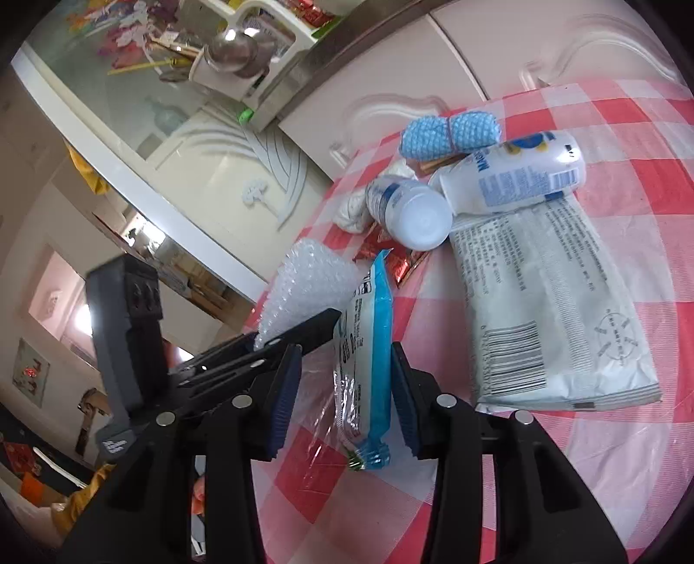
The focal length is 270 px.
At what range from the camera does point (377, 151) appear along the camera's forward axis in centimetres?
39.2

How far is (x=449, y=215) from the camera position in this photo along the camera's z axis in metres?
0.144

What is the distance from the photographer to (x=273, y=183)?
23.63 inches

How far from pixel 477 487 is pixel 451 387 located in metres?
0.084

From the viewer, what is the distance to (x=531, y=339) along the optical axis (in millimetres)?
90

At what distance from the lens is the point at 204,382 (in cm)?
12.2

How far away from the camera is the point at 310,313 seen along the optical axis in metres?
0.176

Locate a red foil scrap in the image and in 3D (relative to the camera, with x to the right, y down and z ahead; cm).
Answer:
(394, 260), at (3.7, -1.6, 18.9)

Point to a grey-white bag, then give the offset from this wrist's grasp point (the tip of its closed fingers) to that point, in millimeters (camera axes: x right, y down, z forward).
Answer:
(551, 303), offset (91, -27, -38)

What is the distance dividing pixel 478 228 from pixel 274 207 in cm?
54.8

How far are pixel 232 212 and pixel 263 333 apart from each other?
18.07 inches

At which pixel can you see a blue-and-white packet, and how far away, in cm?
[364, 360], 10.6 cm

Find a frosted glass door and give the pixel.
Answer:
[182, 143]

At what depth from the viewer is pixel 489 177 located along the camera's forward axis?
128 millimetres

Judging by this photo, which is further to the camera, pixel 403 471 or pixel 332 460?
pixel 332 460

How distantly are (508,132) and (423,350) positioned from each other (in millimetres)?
226

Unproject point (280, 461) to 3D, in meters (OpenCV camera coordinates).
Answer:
(-0.048, 0.138, 0.167)

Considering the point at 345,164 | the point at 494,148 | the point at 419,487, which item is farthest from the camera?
the point at 345,164

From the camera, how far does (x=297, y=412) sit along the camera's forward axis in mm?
188

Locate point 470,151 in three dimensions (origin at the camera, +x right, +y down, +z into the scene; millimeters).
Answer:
(112, -116, 194)

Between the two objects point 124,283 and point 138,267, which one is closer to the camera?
point 124,283
